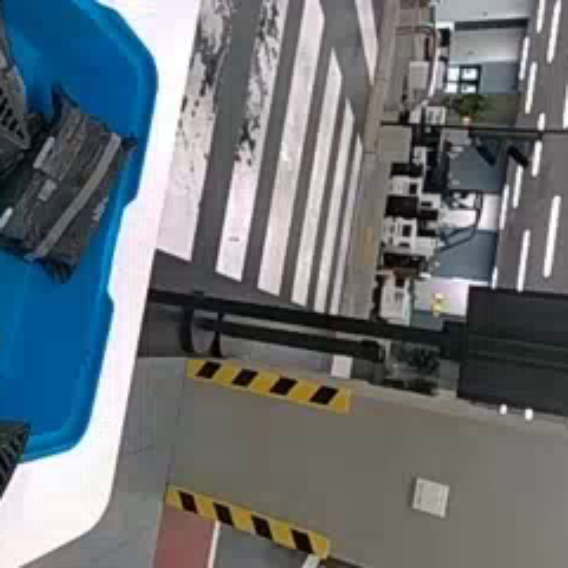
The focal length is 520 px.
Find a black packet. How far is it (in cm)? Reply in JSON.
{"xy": [39, 218], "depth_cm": 37.1}
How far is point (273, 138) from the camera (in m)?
3.234
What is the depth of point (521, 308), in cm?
145.8
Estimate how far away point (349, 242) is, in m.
6.481
